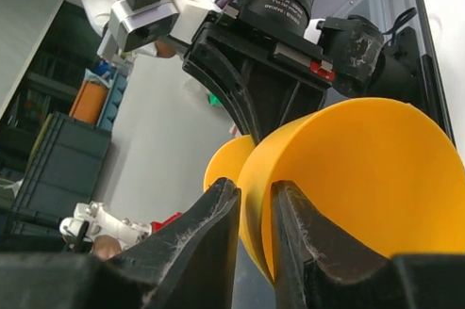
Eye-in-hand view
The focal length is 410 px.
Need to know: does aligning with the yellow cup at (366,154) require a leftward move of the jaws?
No.
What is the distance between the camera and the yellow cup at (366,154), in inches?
6.0 inches.
